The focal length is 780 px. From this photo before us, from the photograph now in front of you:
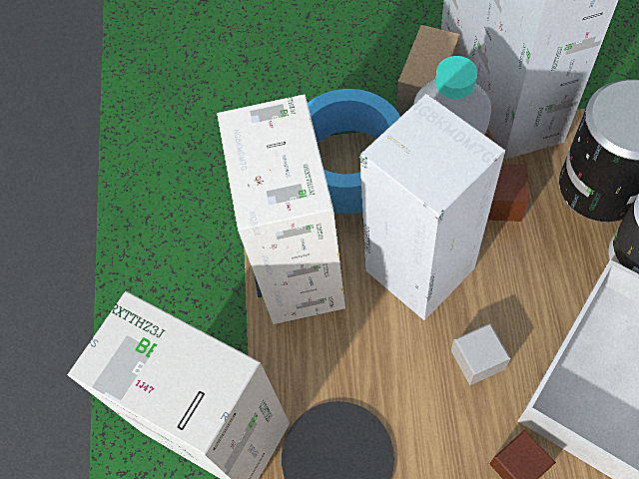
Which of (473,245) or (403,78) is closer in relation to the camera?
(473,245)

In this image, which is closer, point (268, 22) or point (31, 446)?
point (268, 22)

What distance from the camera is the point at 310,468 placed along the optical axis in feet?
1.964

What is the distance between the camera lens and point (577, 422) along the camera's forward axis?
0.600 metres

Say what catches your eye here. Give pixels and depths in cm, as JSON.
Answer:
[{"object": "block", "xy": [480, 353], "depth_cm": 60.0}]

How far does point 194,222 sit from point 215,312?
0.091 metres

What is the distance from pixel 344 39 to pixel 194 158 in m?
0.197

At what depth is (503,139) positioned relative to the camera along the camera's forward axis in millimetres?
691

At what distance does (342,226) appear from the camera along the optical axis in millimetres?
692

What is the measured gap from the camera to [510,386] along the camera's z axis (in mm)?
619

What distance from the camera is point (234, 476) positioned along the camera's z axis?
53.0 centimetres

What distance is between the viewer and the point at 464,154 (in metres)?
0.496

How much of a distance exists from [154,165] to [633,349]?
451 millimetres

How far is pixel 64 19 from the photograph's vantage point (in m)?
1.874

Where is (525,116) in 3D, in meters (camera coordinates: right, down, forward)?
(0.172, -0.103, 0.652)

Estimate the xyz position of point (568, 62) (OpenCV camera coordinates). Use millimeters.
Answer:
(192, -136, 599)

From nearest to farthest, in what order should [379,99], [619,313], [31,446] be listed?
[619,313] < [379,99] < [31,446]

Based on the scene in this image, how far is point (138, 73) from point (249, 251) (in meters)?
0.340
